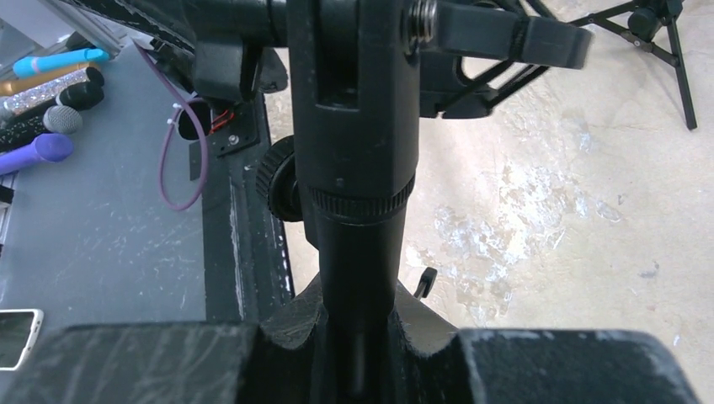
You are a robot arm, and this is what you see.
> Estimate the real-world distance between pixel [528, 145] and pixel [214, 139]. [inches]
16.5
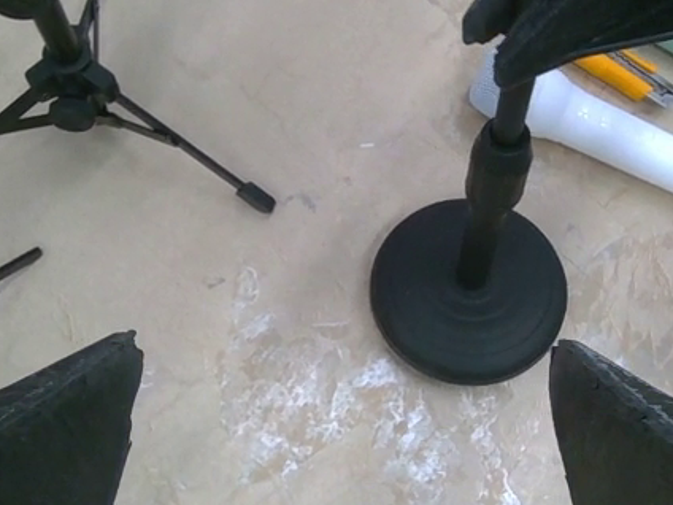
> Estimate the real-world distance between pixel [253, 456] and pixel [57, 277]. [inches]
5.6
